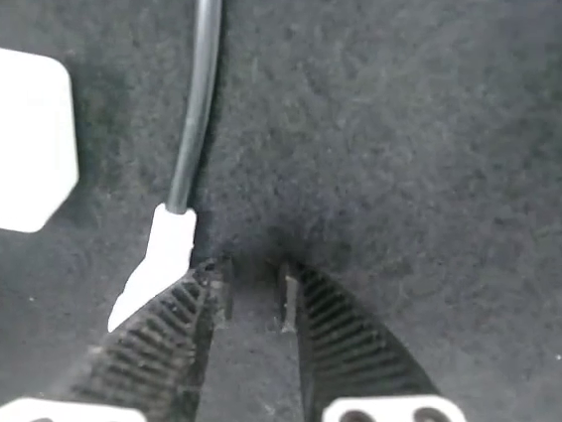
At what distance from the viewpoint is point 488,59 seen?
3.40 inches

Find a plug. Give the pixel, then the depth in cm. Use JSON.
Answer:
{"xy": [151, 267], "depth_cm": 11.3}

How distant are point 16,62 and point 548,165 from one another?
10.8cm

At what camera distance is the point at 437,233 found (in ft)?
0.36

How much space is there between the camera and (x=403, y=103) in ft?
0.30

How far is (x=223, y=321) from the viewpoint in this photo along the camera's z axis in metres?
0.11

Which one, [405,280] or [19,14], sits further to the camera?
[405,280]

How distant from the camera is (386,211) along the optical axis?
10.6 centimetres

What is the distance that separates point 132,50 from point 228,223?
44mm

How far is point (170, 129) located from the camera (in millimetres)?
95

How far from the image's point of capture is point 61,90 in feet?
0.28

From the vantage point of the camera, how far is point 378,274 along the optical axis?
118 mm

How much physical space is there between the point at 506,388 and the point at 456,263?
0.06 meters

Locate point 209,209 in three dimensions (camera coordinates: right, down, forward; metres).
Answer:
(-0.017, 0.000, 0.106)

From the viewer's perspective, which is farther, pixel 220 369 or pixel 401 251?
pixel 220 369

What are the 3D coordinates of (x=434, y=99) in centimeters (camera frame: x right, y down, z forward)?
(3.0, -2.2, 9.1)

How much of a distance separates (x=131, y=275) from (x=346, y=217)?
0.192 feet
